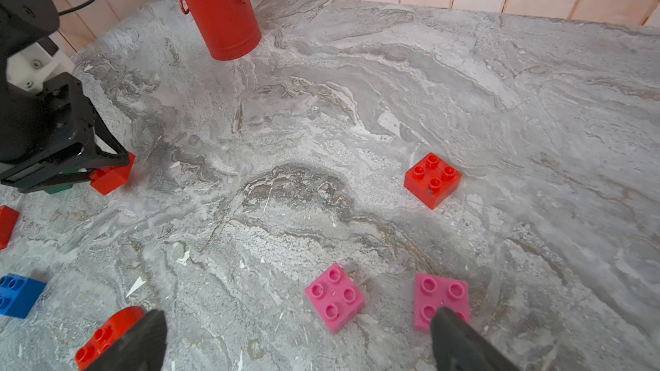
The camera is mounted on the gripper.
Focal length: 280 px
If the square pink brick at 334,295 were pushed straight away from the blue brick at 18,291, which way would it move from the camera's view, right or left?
Right.
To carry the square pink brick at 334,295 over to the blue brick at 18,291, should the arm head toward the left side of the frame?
Yes.
